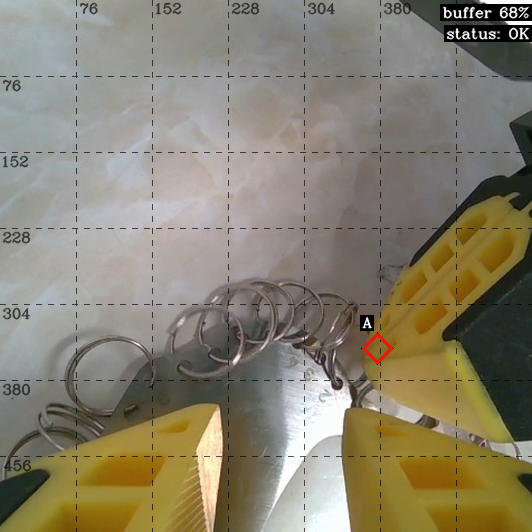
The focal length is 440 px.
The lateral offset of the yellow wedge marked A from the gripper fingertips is 2.7 cm to the right.
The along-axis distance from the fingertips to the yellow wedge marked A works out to 3.6 cm.
